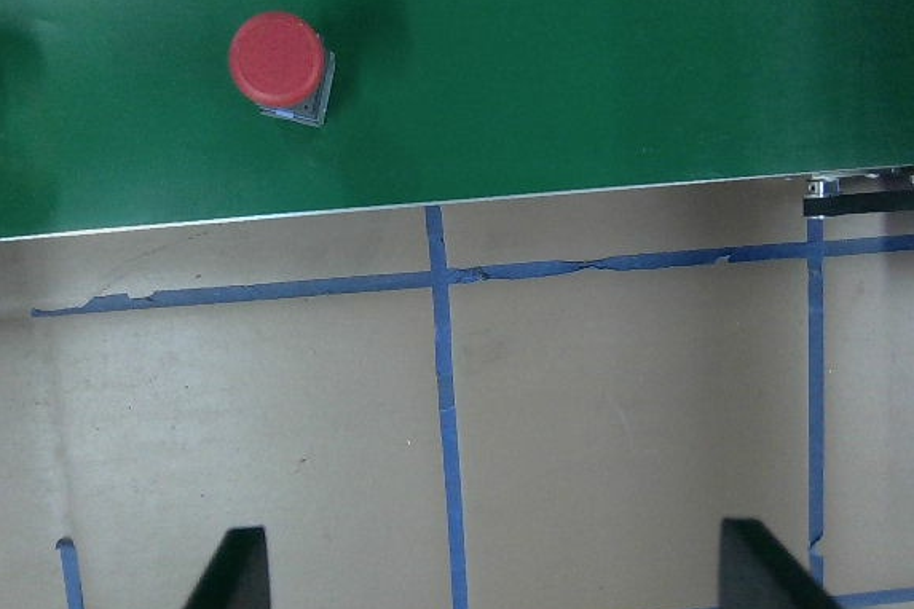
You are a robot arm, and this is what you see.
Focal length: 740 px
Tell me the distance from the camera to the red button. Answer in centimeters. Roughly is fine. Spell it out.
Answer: thirty-one centimetres
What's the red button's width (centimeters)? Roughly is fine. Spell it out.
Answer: four centimetres
